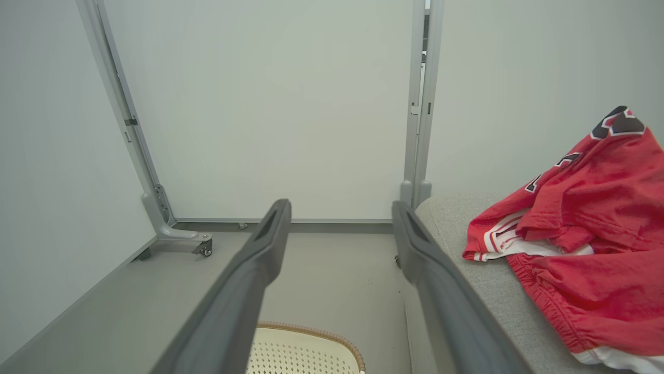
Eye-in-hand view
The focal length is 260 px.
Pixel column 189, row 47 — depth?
0.788 m
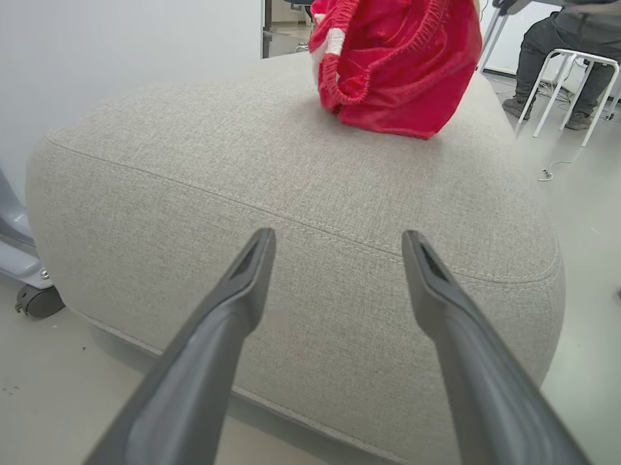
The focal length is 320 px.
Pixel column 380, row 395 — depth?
0.252 m
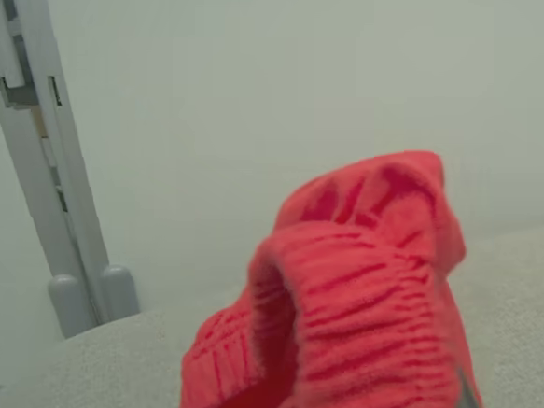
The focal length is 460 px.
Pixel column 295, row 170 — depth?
0.747 m
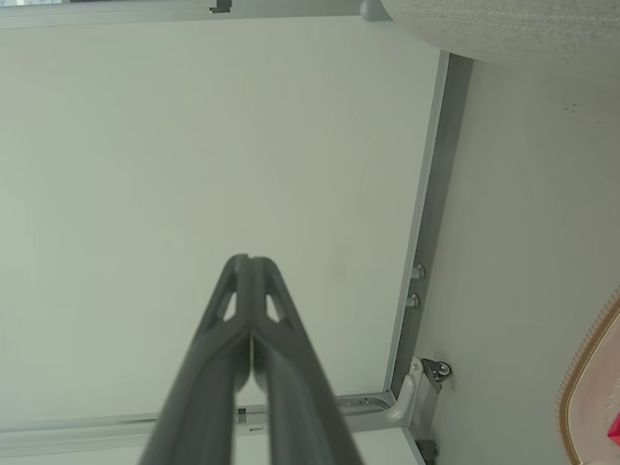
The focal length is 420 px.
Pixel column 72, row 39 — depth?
0.653 m
